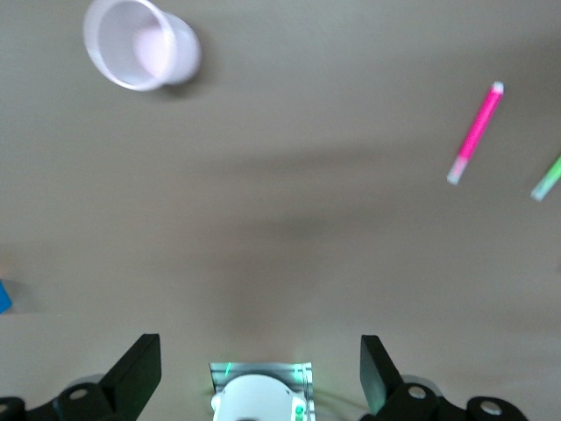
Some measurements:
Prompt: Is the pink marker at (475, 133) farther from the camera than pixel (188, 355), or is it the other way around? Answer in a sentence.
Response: Pixel (188, 355) is the more distant one.

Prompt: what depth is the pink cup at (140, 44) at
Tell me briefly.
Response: 16.4 inches from the camera.

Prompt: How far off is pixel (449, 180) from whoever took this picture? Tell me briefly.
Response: About 18.9 inches.

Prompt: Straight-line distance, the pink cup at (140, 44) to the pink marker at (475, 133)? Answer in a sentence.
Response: It comes to 17.4 inches.

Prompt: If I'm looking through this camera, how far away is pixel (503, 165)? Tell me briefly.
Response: 18.3 inches or so.

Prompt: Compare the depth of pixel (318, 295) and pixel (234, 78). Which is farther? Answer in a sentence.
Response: Pixel (318, 295) is more distant.

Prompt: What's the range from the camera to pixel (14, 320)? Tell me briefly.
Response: Roughly 25.4 inches from the viewpoint.

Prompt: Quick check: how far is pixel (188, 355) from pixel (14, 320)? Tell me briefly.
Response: Straight line: 13.4 inches.

